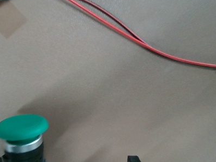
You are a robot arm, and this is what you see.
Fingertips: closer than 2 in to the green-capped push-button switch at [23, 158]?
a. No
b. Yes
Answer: b
